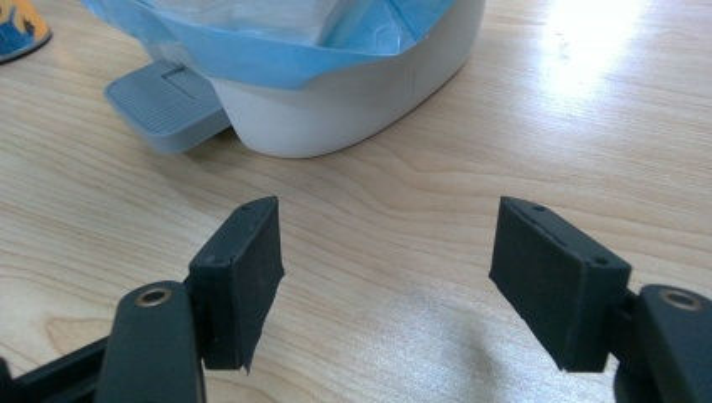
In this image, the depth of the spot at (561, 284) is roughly 7.1 cm.
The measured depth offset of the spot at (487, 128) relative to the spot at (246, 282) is 11.2 cm.
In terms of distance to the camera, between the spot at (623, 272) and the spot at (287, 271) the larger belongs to the spot at (287, 271).
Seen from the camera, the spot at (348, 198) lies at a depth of 16.2 cm.
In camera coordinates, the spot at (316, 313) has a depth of 13.0 cm.
